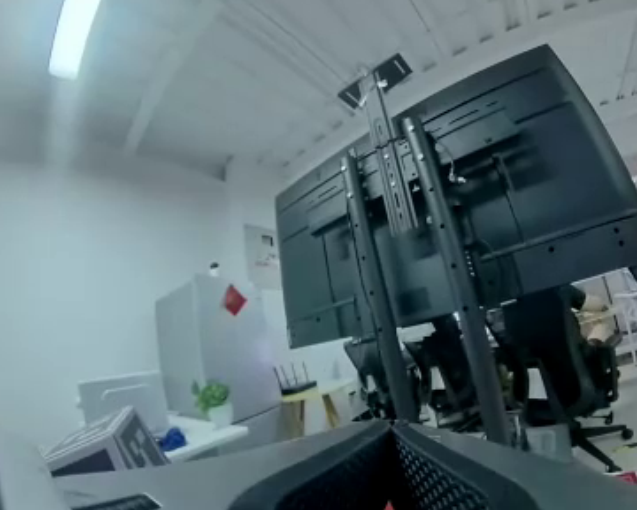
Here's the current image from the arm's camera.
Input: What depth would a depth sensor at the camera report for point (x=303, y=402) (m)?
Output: around 2.20 meters
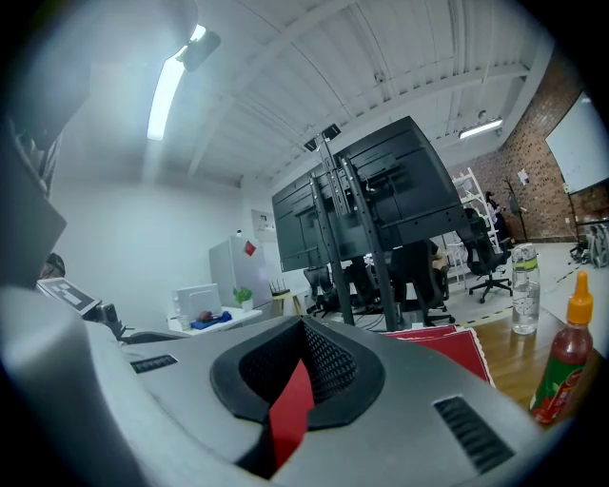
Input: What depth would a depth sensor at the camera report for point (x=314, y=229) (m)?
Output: around 1.11 meters
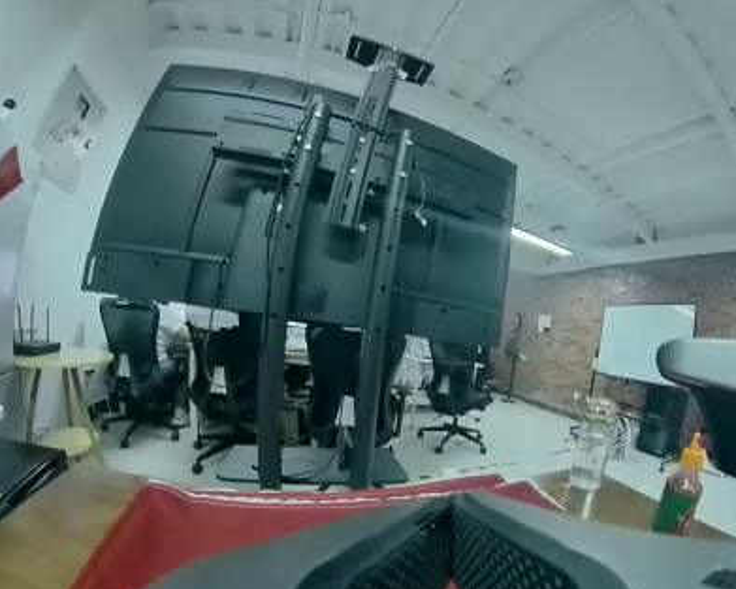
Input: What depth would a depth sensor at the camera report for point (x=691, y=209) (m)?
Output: around 2.41 meters
